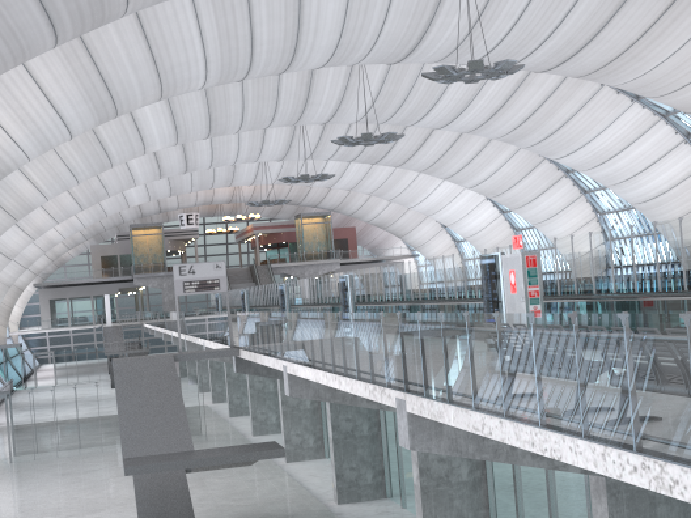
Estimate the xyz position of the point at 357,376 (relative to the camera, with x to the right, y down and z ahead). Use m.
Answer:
(0.20, 1.82, 18.03)

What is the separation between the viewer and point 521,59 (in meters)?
54.5

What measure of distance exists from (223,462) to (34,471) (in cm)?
2477

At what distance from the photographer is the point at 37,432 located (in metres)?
52.4

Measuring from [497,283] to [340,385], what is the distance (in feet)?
13.7

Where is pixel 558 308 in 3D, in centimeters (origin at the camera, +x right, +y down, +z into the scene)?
(409, 94, 2212)

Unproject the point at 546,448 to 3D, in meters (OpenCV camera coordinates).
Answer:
(1.83, 1.72, 10.45)

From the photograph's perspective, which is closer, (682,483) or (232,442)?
(682,483)

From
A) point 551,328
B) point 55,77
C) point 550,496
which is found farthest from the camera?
point 55,77

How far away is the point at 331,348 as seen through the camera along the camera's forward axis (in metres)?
19.9

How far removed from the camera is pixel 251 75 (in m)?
52.4

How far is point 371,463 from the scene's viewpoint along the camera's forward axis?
35.6m

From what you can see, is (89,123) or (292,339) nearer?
(292,339)

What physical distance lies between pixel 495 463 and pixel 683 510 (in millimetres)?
9473

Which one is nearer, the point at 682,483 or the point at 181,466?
the point at 682,483

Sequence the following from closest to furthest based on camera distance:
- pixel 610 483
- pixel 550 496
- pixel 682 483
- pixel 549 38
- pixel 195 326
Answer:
pixel 682 483 < pixel 610 483 < pixel 550 496 < pixel 195 326 < pixel 549 38

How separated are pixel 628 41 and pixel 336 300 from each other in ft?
57.6

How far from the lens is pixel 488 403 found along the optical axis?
39.1 ft

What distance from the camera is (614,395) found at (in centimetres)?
892

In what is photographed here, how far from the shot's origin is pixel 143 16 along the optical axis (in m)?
44.3

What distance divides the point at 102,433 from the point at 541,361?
4498 centimetres

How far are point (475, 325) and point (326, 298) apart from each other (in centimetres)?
4070

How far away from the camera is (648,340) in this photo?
828 cm
